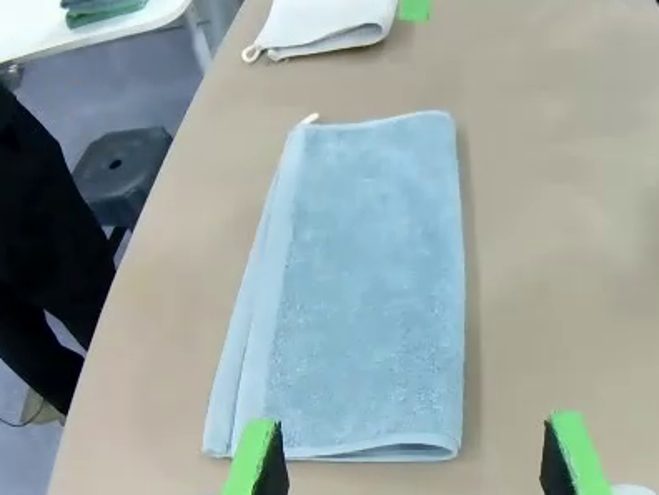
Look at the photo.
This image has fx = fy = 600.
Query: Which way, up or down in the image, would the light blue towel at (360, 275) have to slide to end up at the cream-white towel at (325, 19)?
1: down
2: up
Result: 2
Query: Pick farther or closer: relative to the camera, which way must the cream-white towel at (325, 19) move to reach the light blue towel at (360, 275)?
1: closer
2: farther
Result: 1
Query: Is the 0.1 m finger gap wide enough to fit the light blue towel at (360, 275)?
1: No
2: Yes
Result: 1
